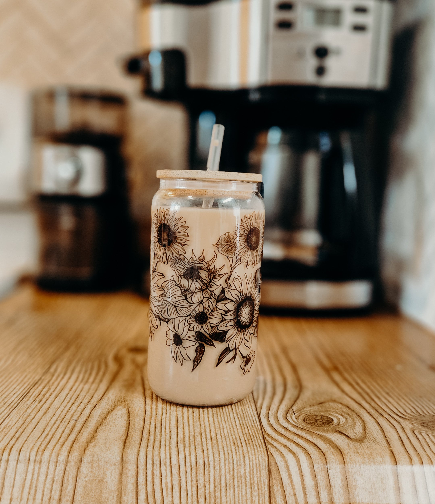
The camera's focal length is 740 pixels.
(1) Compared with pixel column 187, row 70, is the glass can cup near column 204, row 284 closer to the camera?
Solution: yes
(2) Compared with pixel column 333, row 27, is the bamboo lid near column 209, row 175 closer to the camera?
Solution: yes
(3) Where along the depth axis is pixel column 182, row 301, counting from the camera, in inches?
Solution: 17.6 inches
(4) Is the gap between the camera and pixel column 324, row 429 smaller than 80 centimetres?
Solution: yes
